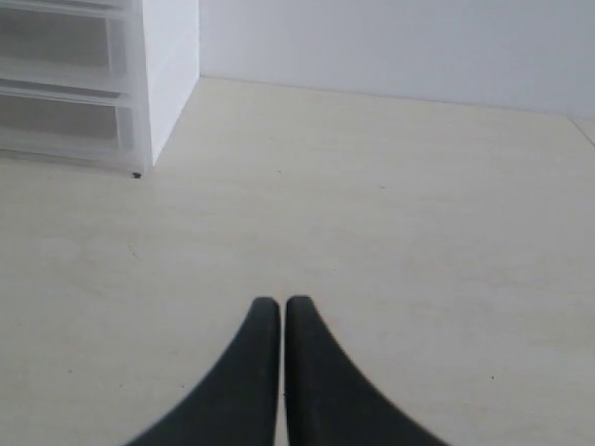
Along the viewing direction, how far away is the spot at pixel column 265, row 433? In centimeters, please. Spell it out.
Seven centimetres
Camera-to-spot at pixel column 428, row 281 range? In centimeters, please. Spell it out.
Thirty-nine centimetres
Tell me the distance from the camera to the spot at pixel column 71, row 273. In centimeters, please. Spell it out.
Thirty-six centimetres
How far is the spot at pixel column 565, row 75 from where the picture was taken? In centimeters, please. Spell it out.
Sixty-six centimetres
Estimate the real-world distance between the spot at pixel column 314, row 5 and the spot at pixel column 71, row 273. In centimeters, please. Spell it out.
Forty-four centimetres
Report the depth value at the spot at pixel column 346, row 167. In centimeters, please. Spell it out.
Fifty-two centimetres
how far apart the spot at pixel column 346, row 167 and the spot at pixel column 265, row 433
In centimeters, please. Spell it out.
Forty-six centimetres
